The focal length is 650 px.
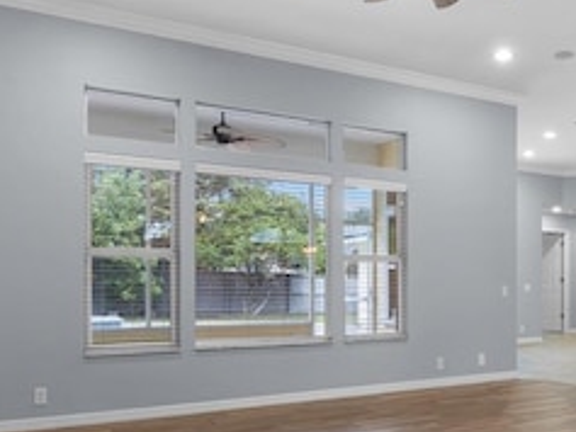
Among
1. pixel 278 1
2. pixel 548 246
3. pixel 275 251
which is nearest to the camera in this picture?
pixel 278 1

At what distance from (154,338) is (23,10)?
258 centimetres

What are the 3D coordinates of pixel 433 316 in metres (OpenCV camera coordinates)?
(1.50, 1.03, 6.44)

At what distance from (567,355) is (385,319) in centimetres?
380

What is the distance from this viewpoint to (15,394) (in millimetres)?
5191

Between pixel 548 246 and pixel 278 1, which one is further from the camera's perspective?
pixel 548 246

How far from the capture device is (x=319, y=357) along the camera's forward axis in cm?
604

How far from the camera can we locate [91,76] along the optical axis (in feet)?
18.5

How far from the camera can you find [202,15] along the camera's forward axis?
564 centimetres

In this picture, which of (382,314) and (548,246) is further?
(548,246)

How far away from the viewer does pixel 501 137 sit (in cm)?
701

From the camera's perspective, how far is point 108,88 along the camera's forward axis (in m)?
5.70

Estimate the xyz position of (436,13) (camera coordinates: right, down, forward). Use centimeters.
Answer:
(118, -155, 514)

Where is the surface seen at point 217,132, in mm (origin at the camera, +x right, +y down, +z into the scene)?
(-566, -739, 6540)

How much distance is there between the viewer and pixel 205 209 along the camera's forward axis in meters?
5.95

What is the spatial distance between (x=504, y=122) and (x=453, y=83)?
2.61 ft

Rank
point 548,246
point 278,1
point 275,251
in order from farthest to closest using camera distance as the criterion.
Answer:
point 548,246, point 275,251, point 278,1

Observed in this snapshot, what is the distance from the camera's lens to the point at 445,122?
675 centimetres

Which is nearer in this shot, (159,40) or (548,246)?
(159,40)

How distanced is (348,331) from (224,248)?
4.60 ft

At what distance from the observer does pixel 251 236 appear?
6.15m

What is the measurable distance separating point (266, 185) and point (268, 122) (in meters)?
0.80

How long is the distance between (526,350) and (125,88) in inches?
269
